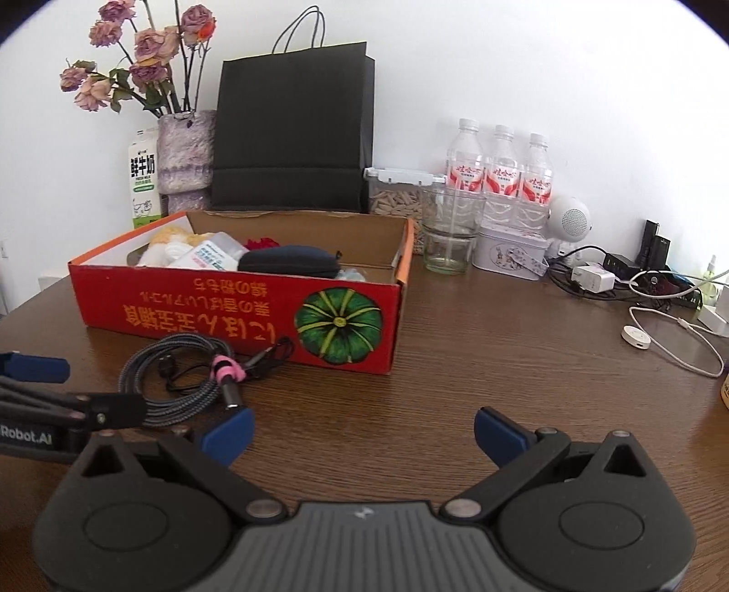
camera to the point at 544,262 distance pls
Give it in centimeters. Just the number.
45.0
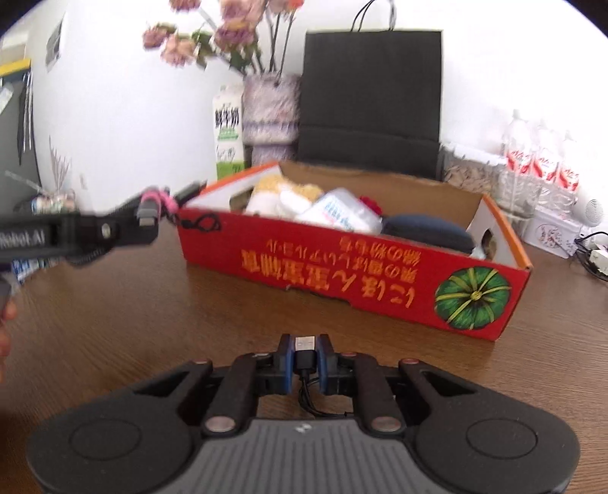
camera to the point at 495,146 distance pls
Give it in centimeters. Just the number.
42.0
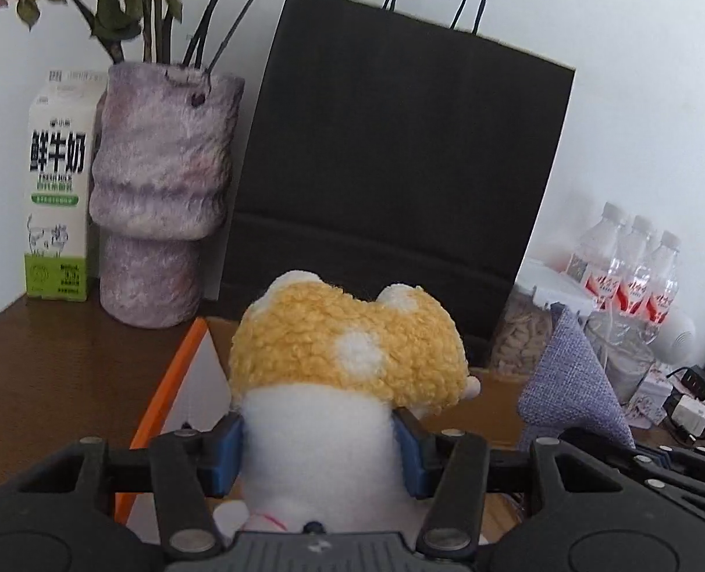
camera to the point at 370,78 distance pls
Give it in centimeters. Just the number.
32.1
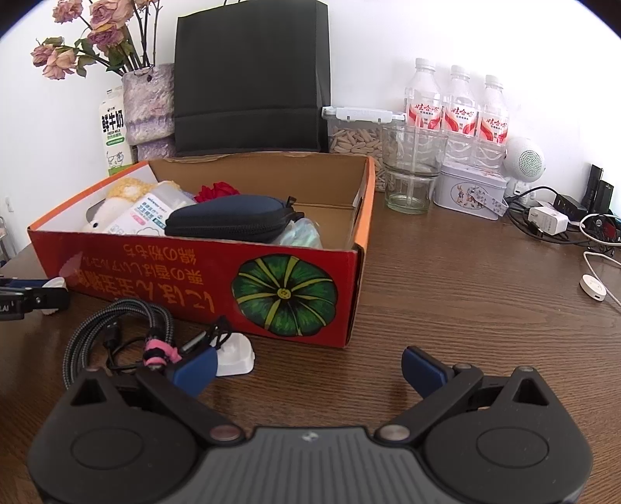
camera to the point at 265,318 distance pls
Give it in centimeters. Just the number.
16.9
